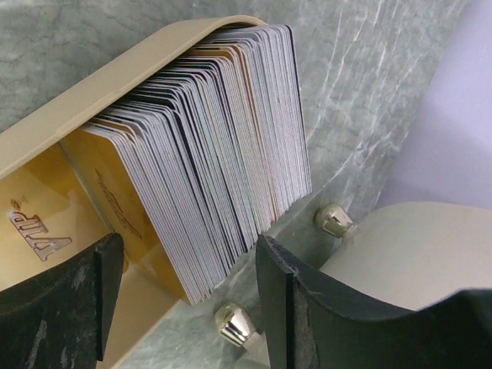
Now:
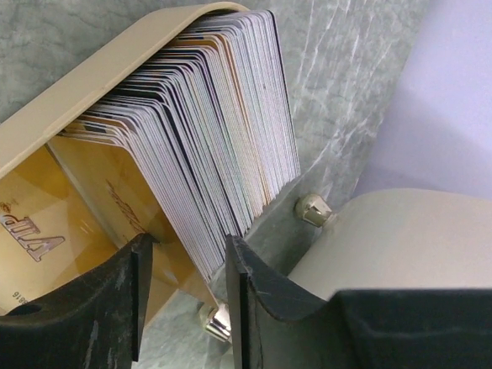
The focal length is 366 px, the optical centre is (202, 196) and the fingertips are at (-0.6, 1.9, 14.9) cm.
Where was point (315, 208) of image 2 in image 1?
[336, 219]
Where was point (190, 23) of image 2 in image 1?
[207, 35]
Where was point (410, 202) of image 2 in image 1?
[434, 216]
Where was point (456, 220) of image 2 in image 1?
[482, 236]
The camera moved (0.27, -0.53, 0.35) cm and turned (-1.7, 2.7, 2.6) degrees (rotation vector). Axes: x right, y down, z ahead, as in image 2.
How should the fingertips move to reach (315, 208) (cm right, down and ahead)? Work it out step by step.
Same point in image 1: (336, 219)
Lens distortion: small
Without the rotation = (336, 219) rotated by (1.7, -2.7, -2.6) degrees = (317, 202)
Shift in y = 202 − 208 = -6 px, too small to triangulate
Depth ≈ 30.6 cm
Right of the camera = (x − centre x) × depth / focal length = (315 − 202) × 30.6 / 366 = 9.4 cm
Down from the camera = (y − centre y) × depth / focal length = (208 − 196) × 30.6 / 366 = 1.0 cm
From the fingertips = (right, down, depth) − fingertips = (9.4, 1.0, 30.6) − (-0.6, 1.9, 14.9) = (10.0, -0.9, 15.7) cm
If I closed now, would that point be between the fingertips? no
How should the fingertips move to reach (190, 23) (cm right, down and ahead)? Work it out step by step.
Same point in image 1: (207, 35)
Lens distortion: small
Without the rotation = (207, 35) rotated by (1.7, -2.7, -2.6) degrees = (182, 22)
Shift in x = 182 − 190 = -8 px, too small to triangulate
Depth ≈ 14.7 cm
Right of the camera = (x − centre x) × depth / focal length = (190 − 202) × 14.7 / 366 = -0.5 cm
Down from the camera = (y − centre y) × depth / focal length = (23 − 196) × 14.7 / 366 = -6.9 cm
From the fingertips = (right, down, depth) − fingertips = (-0.5, -6.9, 14.7) − (-0.6, 1.9, 14.9) = (0.1, -8.8, -0.2) cm
If I closed now, would that point be between the fingertips? no
